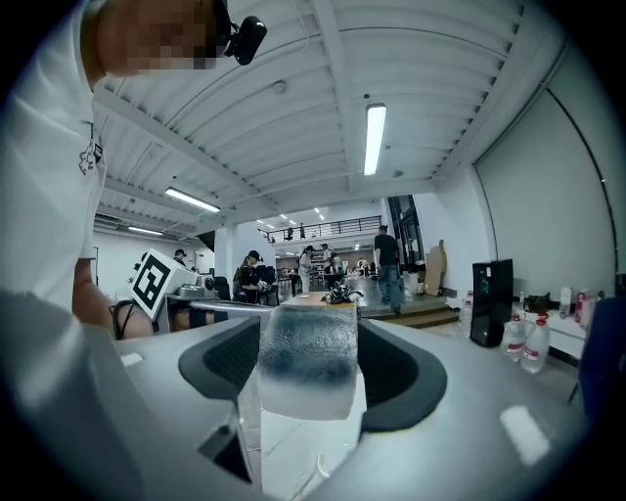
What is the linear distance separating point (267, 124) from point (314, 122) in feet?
1.91

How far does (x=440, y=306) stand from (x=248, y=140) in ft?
14.58

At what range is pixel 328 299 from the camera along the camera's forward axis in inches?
77.47

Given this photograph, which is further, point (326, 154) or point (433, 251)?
point (433, 251)

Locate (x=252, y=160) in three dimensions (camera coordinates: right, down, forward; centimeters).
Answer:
(-94.4, -140.0, 211.2)

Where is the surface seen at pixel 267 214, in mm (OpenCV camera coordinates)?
(-1168, -869, 3834)

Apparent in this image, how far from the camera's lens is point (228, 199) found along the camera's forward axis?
323.6cm

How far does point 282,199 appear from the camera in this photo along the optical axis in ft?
11.94

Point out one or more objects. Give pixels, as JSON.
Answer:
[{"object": "translucent block", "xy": [304, 368]}]

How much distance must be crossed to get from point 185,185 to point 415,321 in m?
5.17

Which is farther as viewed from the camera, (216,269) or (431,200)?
(216,269)

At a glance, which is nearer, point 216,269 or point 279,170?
point 279,170

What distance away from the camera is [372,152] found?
64.14 inches

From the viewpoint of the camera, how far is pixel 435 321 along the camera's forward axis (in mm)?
2019

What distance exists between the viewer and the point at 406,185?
9.805 feet

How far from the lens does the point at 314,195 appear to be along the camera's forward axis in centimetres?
353.3

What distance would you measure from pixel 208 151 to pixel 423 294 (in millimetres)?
5374

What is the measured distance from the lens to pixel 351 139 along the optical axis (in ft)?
5.48
